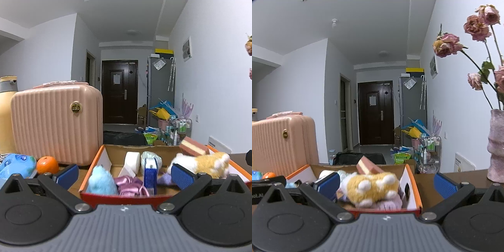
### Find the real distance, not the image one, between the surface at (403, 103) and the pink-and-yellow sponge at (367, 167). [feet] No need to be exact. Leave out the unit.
9

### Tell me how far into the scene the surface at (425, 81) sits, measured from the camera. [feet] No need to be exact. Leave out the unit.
9

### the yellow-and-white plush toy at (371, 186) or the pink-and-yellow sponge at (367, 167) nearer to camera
yellow-and-white plush toy

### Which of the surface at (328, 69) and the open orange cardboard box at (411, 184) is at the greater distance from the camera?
surface at (328, 69)

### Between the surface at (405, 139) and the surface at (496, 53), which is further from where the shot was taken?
surface at (405, 139)

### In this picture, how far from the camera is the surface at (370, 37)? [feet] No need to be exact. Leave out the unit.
9

